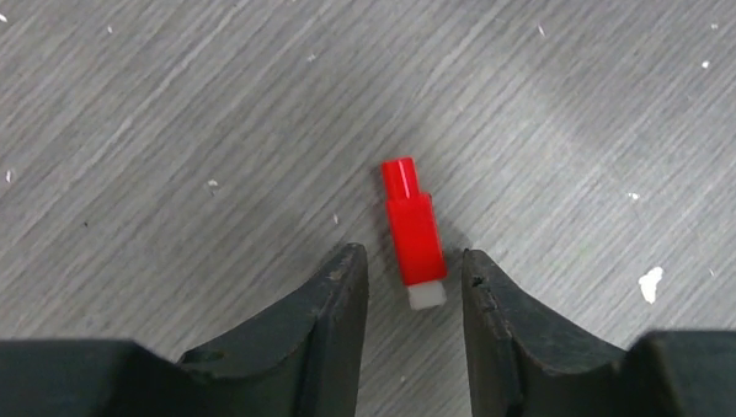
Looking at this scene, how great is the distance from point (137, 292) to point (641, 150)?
5.91 inches

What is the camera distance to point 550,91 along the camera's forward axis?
0.149 m

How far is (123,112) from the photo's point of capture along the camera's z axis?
0.152m

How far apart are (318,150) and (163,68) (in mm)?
48

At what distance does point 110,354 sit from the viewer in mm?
36

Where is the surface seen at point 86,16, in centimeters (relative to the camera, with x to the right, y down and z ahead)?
(-7.6, -5.2, 15.0)

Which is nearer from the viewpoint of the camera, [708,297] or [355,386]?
[355,386]

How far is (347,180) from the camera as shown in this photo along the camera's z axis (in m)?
0.152

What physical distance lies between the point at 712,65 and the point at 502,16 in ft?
0.214

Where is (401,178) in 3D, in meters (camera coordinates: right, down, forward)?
(0.009, -0.008, 0.142)

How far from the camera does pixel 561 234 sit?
5.97 inches

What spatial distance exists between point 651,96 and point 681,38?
19 millimetres

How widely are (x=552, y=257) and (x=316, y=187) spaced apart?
0.233ft

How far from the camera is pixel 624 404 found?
1.38 inches

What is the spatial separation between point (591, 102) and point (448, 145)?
4.4 cm

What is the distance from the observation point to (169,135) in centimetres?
15.2

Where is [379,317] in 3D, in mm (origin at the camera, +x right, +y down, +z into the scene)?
(4, 31, 154)

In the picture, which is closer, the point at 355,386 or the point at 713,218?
the point at 355,386

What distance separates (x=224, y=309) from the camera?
15.5 centimetres

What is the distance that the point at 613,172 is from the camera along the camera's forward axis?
0.150 metres
